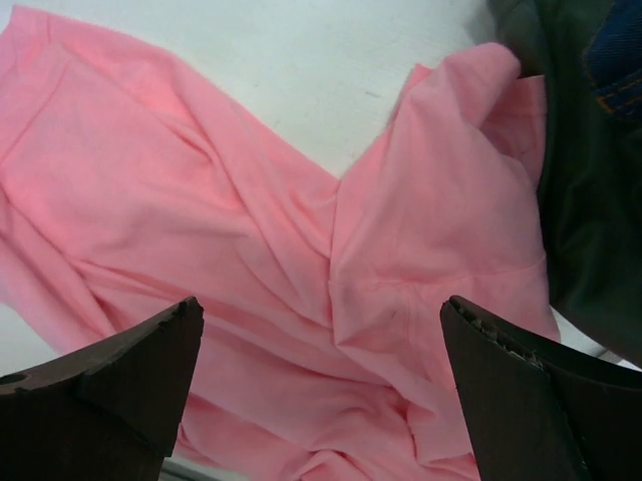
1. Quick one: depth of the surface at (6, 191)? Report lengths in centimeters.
Estimated at 24.8 cm.
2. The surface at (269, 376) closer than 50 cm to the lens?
Yes.
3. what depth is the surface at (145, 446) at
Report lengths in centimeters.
About 10.1 cm.
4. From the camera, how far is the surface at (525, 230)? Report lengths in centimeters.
Looks like 23.8 cm.
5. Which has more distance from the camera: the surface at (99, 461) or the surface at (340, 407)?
That would be the surface at (340, 407).
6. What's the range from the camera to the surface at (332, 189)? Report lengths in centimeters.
The camera is 26.0 cm from the surface at (332, 189).
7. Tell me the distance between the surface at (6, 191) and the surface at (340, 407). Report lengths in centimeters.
Just about 25.0 cm.
